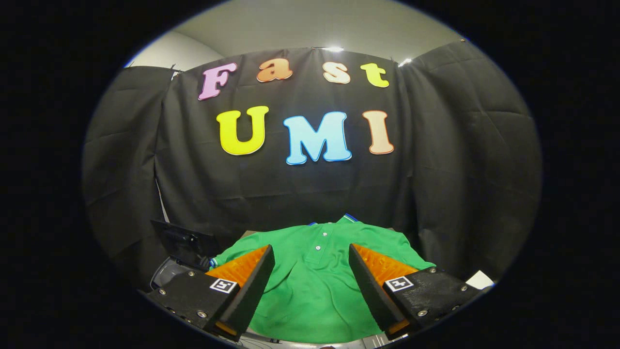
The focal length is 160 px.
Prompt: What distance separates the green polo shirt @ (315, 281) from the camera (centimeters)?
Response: Roughly 18.6 cm

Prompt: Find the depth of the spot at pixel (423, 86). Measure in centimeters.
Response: Roughly 63.8 cm

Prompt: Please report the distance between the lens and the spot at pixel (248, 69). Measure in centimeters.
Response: Roughly 71.9 cm

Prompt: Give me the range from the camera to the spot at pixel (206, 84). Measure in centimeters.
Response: Roughly 68.0 cm

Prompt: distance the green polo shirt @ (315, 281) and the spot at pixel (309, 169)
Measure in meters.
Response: Roughly 0.714 m

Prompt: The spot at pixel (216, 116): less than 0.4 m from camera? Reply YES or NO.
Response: NO

